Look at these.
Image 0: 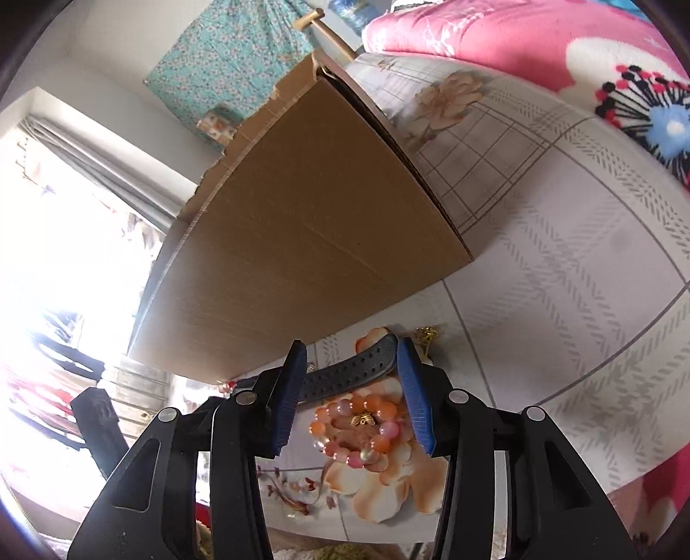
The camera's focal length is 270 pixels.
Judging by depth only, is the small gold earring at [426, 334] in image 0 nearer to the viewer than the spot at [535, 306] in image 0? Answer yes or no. no
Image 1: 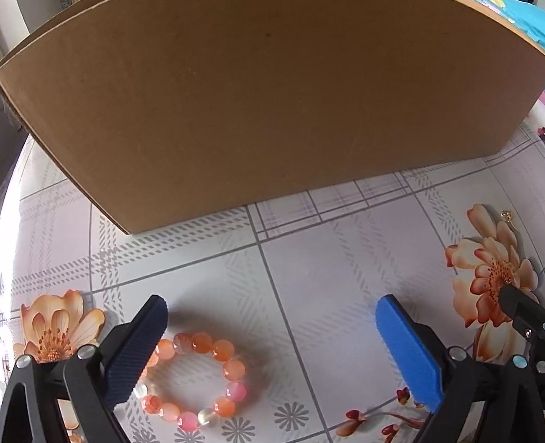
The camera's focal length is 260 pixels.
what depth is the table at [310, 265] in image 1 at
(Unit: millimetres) about 129 mm
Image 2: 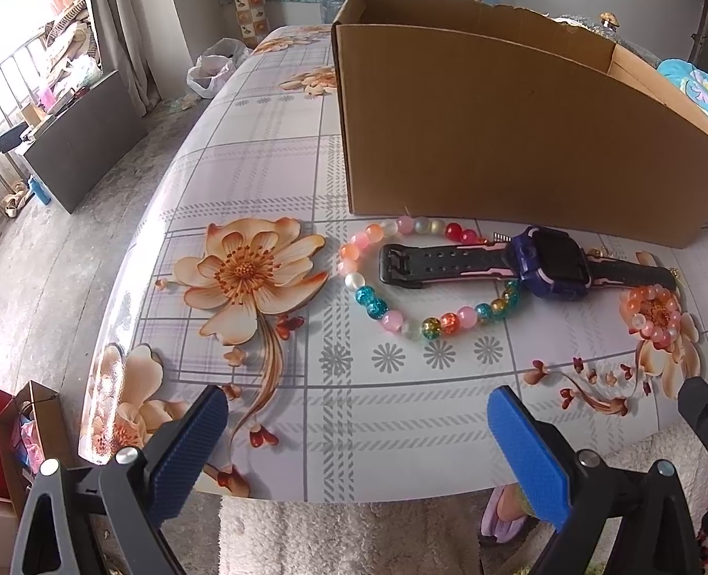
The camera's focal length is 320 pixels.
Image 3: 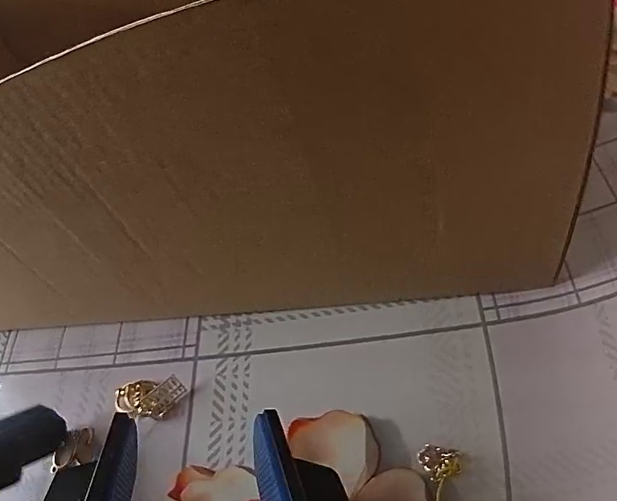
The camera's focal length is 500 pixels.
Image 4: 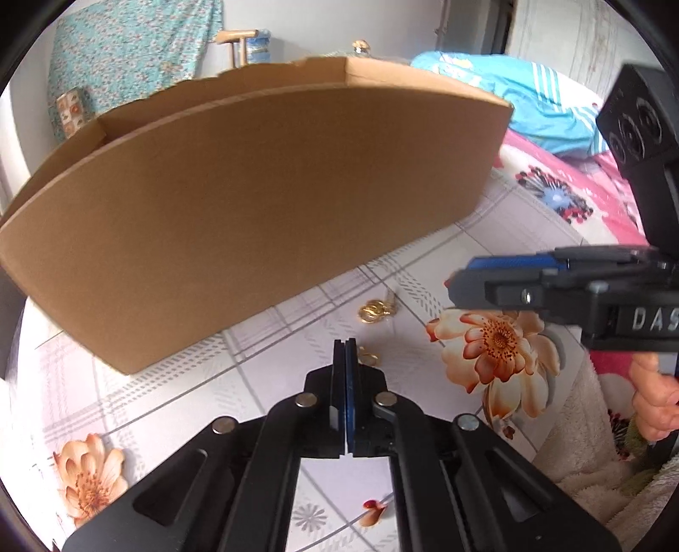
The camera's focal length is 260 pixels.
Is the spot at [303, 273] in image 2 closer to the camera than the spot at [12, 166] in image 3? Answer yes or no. no
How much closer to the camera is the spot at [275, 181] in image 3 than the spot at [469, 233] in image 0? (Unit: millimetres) 27 mm
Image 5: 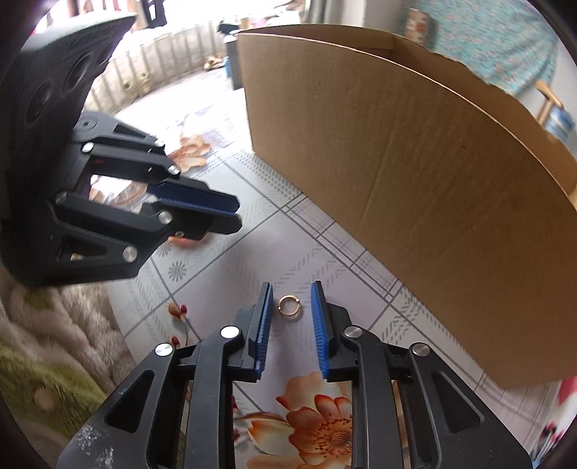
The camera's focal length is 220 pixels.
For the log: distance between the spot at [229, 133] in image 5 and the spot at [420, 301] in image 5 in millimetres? about 245 mm
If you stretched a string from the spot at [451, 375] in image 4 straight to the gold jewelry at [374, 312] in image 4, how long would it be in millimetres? about 60 mm
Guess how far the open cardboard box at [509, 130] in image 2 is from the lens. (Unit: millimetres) about 156 mm
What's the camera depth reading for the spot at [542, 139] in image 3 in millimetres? about 114 mm
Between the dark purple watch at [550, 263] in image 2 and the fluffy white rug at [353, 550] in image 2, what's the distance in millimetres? about 231 mm
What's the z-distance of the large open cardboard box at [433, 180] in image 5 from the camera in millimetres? about 75 mm
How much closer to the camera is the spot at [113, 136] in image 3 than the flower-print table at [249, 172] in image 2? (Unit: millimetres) 130 mm
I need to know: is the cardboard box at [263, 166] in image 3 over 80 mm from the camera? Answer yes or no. yes
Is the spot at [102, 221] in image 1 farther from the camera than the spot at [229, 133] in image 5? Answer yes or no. no
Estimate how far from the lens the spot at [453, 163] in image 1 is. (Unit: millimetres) about 162 mm
